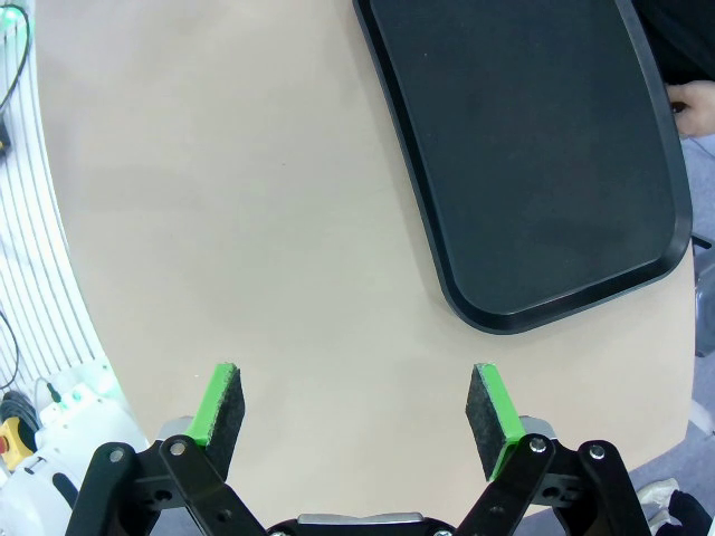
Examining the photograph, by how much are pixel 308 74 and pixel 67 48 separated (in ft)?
0.88

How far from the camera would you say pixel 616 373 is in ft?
1.12

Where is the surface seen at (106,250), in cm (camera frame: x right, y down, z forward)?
(-23.6, -2.4, 32.8)

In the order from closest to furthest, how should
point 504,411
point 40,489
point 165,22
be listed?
point 504,411, point 165,22, point 40,489

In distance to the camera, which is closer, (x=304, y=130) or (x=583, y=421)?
(x=304, y=130)

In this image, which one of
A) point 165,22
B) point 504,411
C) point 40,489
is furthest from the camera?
point 40,489

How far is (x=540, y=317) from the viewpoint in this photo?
319 millimetres

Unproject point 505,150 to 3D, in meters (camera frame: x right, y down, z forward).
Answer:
(0.118, -0.102, 0.301)

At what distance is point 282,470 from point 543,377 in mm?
268

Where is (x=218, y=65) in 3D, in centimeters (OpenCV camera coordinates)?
(-11.8, -17.8, 29.4)

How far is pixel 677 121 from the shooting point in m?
0.30

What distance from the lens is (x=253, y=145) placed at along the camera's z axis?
1.010 ft

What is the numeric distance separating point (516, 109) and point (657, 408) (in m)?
0.35

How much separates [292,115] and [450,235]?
0.520ft

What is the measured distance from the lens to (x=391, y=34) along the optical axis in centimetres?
28.4

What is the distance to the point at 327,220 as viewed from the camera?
319mm

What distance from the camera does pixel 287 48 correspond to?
0.955 ft

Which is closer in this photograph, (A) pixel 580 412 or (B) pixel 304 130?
(B) pixel 304 130

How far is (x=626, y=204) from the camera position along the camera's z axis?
306 millimetres

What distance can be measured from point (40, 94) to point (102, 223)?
0.563 feet

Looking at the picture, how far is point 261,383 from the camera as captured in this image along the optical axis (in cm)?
34.8

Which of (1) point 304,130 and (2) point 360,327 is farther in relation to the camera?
(2) point 360,327

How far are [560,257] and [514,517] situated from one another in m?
0.29
